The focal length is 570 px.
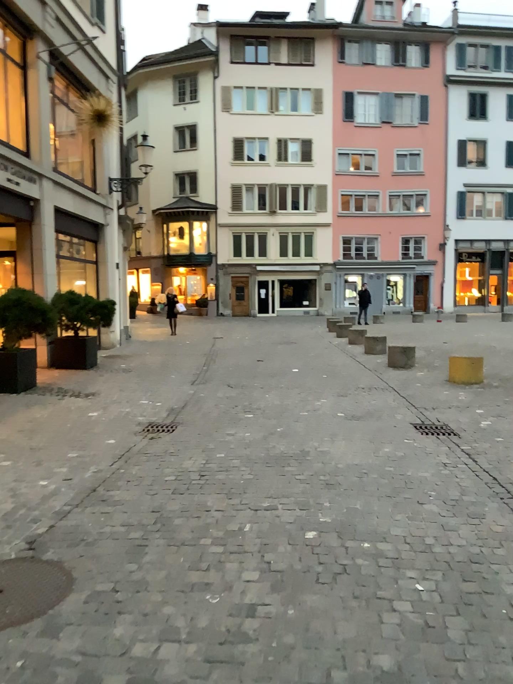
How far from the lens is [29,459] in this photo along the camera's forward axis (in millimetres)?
4965

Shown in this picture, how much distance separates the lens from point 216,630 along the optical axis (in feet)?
7.77

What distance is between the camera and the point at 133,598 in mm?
2664

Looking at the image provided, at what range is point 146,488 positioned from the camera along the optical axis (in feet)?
13.9

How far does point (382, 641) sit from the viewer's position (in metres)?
2.27

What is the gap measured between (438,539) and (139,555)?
1687mm

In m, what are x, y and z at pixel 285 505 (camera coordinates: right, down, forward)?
(0.20, 1.14, 3.83)

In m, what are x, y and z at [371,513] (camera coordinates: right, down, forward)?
(0.75, 1.15, 3.67)

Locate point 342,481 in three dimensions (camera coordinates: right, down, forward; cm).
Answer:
(66, 111, 432)

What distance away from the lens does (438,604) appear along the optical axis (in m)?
2.55

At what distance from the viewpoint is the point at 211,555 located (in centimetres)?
309

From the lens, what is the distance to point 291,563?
9.72ft

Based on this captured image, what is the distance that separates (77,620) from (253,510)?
1464 millimetres

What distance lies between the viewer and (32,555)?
3.19 meters
